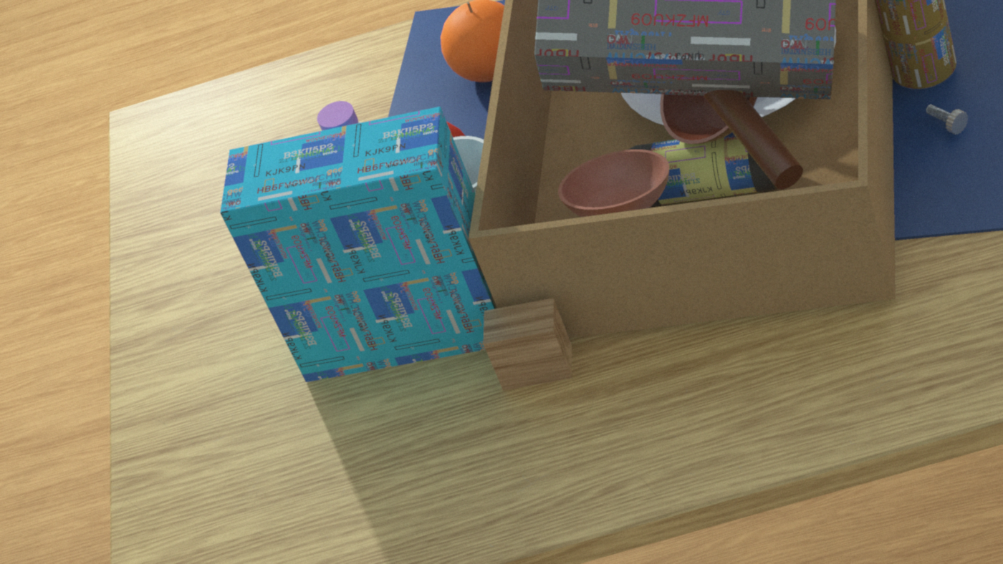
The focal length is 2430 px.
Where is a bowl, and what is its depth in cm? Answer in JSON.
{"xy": [615, 182], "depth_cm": 192.2}
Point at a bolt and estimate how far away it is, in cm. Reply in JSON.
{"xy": [951, 119], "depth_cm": 191.4}
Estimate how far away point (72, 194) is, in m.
3.214
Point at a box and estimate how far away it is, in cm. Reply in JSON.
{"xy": [361, 242], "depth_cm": 182.9}
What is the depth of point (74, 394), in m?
2.939
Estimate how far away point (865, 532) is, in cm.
246.0
